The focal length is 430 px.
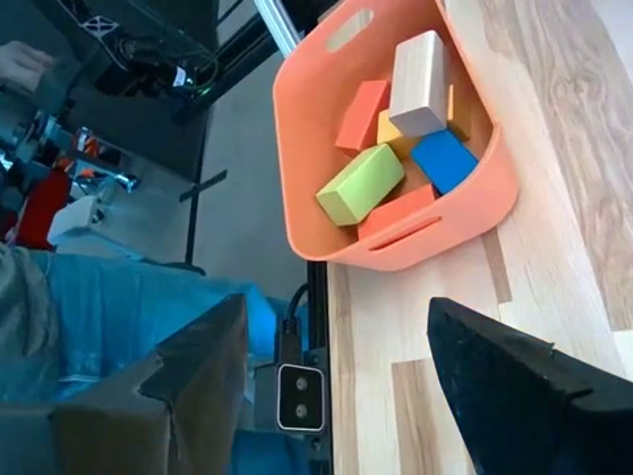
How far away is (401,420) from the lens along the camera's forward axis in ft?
0.908

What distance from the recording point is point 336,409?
1.024 ft

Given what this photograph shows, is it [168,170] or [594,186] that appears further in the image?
[168,170]

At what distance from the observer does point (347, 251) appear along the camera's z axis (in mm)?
248

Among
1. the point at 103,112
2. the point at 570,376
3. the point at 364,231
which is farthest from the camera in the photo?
the point at 103,112

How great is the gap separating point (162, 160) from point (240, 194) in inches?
19.83

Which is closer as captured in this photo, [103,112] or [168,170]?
[103,112]

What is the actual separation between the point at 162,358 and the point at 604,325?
23.1 cm

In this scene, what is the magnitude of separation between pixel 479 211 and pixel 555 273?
0.056 metres

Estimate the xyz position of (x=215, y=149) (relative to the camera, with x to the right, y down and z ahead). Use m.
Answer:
(-0.585, -0.506, 2.433)

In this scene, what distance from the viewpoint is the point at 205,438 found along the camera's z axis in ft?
0.238

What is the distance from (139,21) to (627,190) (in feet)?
1.791

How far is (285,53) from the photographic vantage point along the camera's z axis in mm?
450

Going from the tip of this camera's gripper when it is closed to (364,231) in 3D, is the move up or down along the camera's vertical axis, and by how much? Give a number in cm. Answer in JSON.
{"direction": "up", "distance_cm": 2.3}

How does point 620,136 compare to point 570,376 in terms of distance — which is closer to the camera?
point 570,376

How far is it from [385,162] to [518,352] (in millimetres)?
252

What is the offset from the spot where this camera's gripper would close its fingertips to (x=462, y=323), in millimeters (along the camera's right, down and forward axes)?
(23, -2, -22)

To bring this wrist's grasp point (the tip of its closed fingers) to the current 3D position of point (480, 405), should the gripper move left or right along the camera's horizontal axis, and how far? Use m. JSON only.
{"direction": "right", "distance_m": 0.024}

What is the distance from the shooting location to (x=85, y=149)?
2.819 meters

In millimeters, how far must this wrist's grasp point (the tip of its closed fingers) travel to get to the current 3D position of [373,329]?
213

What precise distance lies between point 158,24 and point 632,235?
0.553 metres

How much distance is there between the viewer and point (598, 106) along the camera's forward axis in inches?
10.17

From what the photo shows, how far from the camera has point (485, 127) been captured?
30.3 centimetres

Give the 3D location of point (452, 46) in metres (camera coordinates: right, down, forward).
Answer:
(0.100, -0.141, 0.316)

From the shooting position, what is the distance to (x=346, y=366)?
31.9 cm

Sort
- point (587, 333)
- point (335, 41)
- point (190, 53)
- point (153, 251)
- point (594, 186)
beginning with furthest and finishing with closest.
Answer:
point (153, 251) → point (190, 53) → point (335, 41) → point (594, 186) → point (587, 333)

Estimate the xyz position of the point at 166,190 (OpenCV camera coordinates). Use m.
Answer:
(-0.957, -0.298, 2.672)
